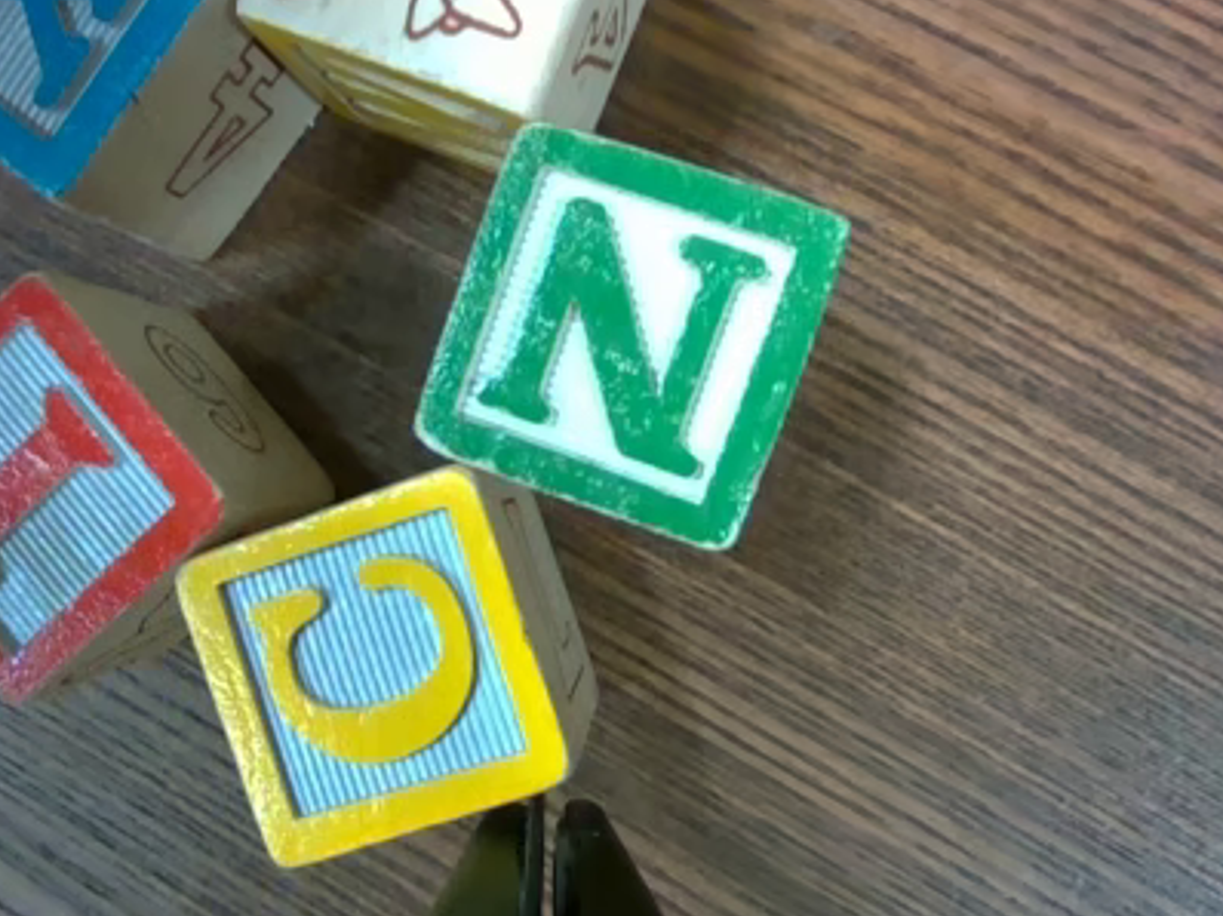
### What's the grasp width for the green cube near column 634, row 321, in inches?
~1.1in

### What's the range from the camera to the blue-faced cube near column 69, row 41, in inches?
~3.5in

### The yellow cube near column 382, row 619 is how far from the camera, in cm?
~8.7cm

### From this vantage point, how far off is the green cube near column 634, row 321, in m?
~0.084m

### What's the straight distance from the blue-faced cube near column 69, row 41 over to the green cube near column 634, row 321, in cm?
~5.7cm

